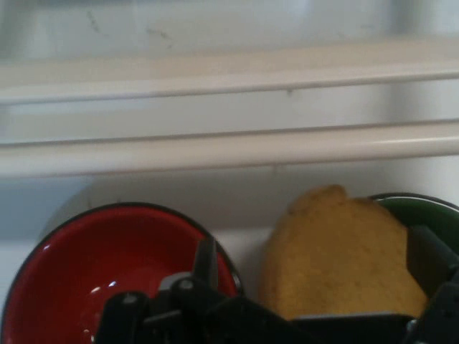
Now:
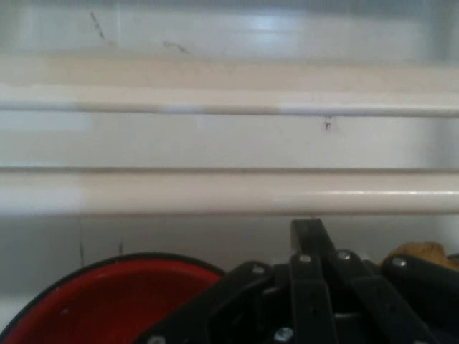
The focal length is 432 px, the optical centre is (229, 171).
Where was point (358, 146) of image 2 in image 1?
[317, 110]
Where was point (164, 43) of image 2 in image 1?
[149, 31]
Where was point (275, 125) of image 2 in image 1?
[244, 96]
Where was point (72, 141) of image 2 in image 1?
[77, 120]
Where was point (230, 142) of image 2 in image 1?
[205, 113]
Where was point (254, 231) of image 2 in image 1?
[224, 186]
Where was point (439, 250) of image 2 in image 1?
[340, 192]
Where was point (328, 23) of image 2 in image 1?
out of view
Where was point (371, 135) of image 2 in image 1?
[329, 99]
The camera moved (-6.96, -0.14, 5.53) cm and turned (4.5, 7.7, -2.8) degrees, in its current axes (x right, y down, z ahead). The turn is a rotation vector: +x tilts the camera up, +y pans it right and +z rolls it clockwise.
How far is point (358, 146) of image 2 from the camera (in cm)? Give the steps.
Match in image 1: (317, 110)
Lens distortion: small
Without the rotation = (317, 110) rotated by (-4.5, -7.7, 2.8) degrees = (259, 148)
Disparity in x = 259 - 358 = -99 px
Pixels from centre = 259 - 229 = 30 px
Depth = (focal length * move right - pixels from centre * move ahead) / disparity = (432 * (-6.96) - 30 * 5.53) / (-99) = (-3006.72 - 165.9) / (-99) = -3172.62 / (-99) = 32.0 cm
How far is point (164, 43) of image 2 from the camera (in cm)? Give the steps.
Match in image 1: (149, 31)
Lens distortion: small
Without the rotation = (149, 31) rotated by (-4.5, -7.7, 2.8) degrees = (96, 59)
Disparity in x = 96 - 164 = -68 px
Pixels from centre = 96 - 229 = -133 px
Depth = (focal length * move right - pixels from centre * move ahead) / disparity = (432 * (-6.96) - (-133) * 5.53) / (-68) = (-3006.72 - (-735.49)) / (-68) = -2271.23 / (-68) = 33.4 cm
